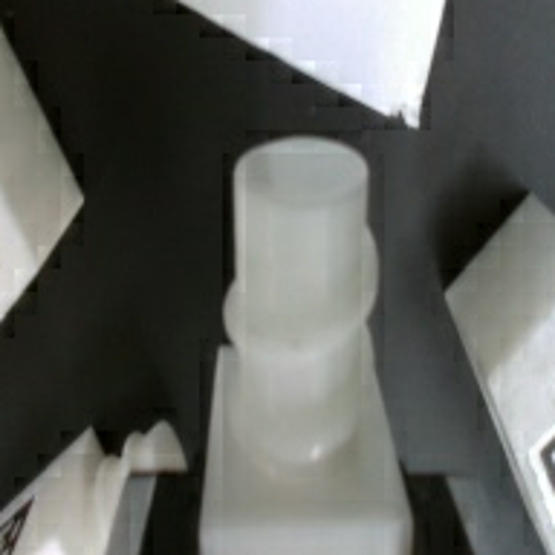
Looking at the spot at pixel x=498, y=417 and the spot at pixel x=200, y=333, the one further back is the spot at pixel x=200, y=333.
distance from the spot at pixel x=30, y=296 to the spot at pixel x=504, y=423 is roughly fourteen centimetres
The spot at pixel x=504, y=423 is at a depth of twelve centimetres.
